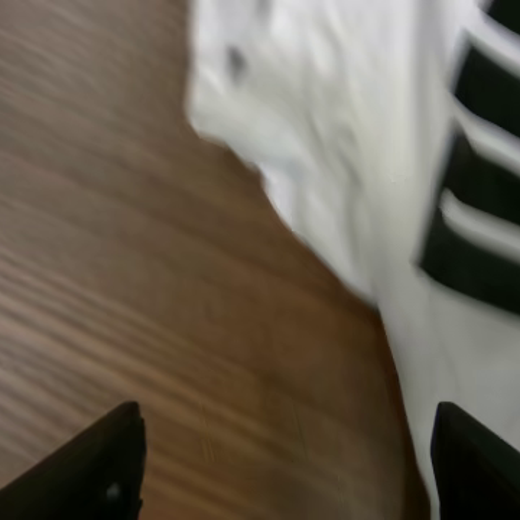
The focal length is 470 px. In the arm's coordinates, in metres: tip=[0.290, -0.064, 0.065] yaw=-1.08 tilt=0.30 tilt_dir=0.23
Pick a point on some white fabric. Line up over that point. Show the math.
White fabric: at (322, 80)
Spot straight below the gripper: (272, 317)
Error right in the image ~ 0.017 m
Error up in the image ~ 0.084 m
Image right, in the arm's axes = (cos(yaw), sin(yaw)) = (cos(-1.08), sin(-1.08)) = (0.471, -0.882)
Image up, in the arm's axes = (-sin(yaw), cos(yaw)) = (0.882, 0.471)
Move = error right * image right + error up * image up = 0.017 * (0.471, -0.882) + 0.084 * (0.882, 0.471) = (0.082, 0.025) m
New position = tip + move = (0.290, -0.064) + (0.082, 0.025) = (0.372, -0.039) m
Length of the move = sqrt(0.082**2 + 0.025**2) = 0.086 m
Lined up to begin with (within 0.02 m)? 0.086 >= 0.02, so no
